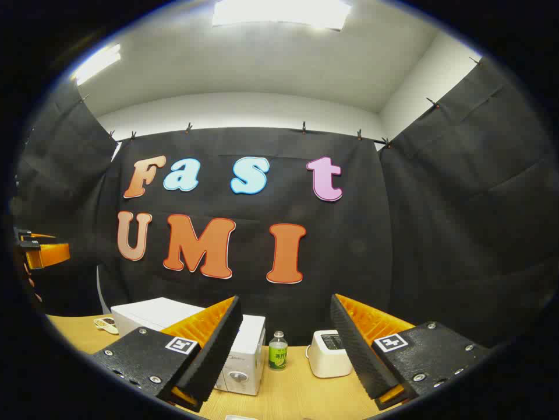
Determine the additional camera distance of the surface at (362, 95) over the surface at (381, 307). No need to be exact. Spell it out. one hundred eight centimetres
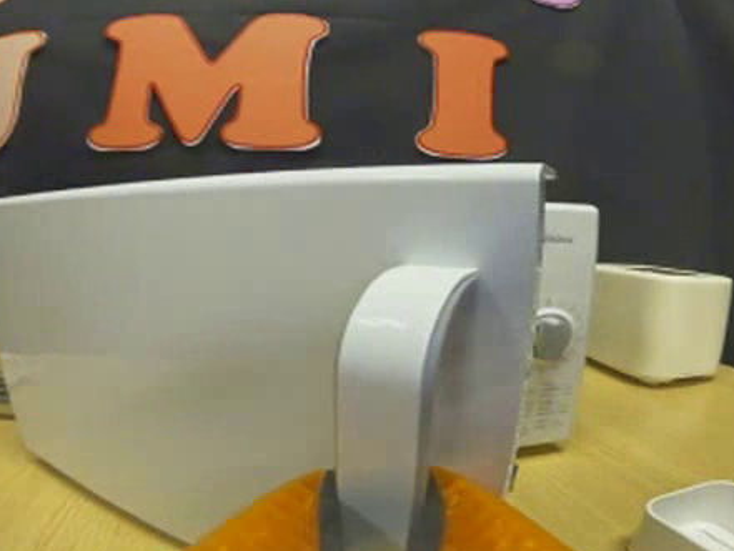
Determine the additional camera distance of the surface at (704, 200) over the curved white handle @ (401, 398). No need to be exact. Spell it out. ninety-one centimetres
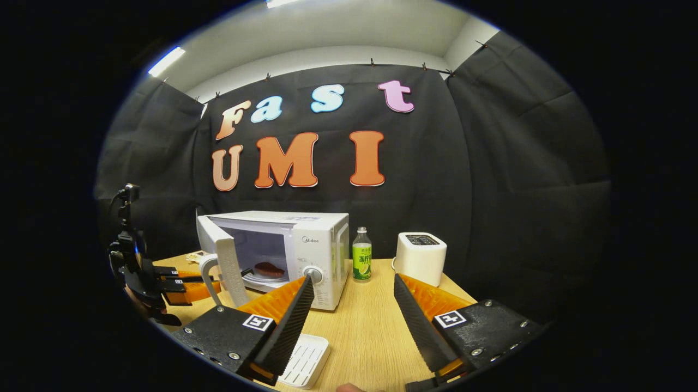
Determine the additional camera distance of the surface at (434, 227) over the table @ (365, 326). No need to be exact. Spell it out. forty-six centimetres
